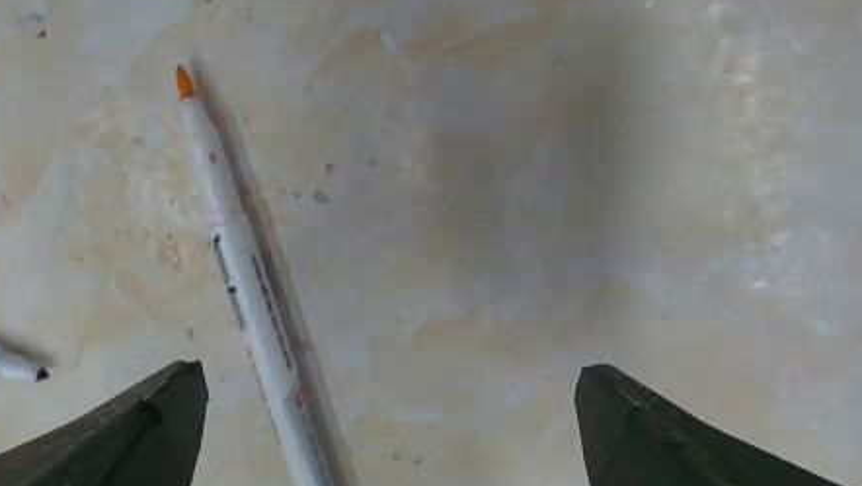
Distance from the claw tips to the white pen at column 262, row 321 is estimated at 0.053 m.
